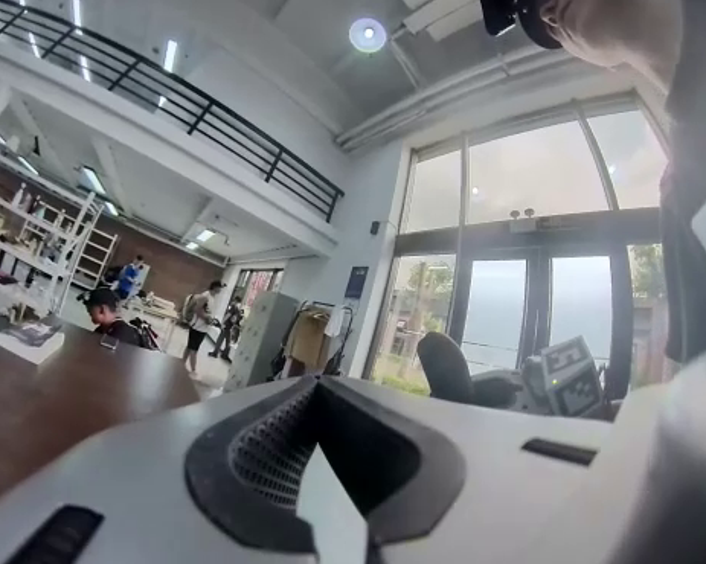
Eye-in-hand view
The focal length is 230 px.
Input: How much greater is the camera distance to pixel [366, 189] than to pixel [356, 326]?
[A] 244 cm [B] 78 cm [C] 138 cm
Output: B
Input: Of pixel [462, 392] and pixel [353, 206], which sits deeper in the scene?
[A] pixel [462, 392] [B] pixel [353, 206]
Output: B
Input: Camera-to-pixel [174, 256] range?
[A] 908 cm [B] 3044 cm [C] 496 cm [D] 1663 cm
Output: C
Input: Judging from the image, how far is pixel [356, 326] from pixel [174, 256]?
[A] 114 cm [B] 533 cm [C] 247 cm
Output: B
